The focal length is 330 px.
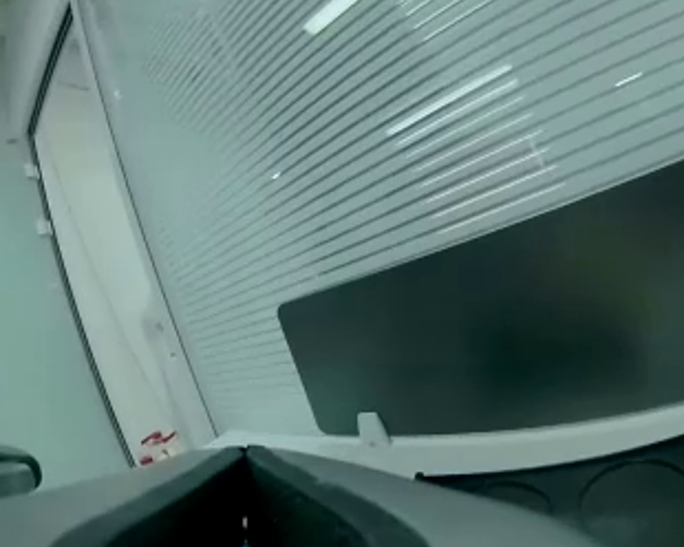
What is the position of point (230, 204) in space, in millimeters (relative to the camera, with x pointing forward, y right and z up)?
(593, -204, 133)

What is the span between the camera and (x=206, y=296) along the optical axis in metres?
0.674

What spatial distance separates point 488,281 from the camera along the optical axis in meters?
0.382

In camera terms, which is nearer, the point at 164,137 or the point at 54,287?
the point at 164,137

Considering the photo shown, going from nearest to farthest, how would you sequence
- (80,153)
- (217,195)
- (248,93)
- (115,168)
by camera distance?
(248,93) < (217,195) < (115,168) < (80,153)

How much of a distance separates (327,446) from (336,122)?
1.682ft

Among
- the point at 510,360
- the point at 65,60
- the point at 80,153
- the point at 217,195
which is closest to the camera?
the point at 510,360

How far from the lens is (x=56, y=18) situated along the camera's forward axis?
31.65 inches

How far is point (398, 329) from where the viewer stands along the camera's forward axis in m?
0.446

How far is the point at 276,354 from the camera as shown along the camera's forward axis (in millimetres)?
601

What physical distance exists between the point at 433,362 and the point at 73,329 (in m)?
1.571

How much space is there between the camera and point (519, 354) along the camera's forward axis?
37.8 centimetres

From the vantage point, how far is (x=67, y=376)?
44.81 inches

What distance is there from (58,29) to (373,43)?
4.477 ft

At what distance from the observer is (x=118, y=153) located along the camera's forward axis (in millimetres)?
756

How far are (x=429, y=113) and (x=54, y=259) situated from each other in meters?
1.680

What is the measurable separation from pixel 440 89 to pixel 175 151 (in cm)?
54.1

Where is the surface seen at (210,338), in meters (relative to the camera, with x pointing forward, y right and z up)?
(0.693, -0.289, -0.147)

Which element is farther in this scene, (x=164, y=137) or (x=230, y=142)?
(x=164, y=137)

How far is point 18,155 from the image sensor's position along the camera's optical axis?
1.151 m

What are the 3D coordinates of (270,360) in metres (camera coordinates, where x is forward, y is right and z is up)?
(0.613, -0.132, -0.168)

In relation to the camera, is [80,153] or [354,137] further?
[80,153]

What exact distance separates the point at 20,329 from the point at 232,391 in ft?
4.015
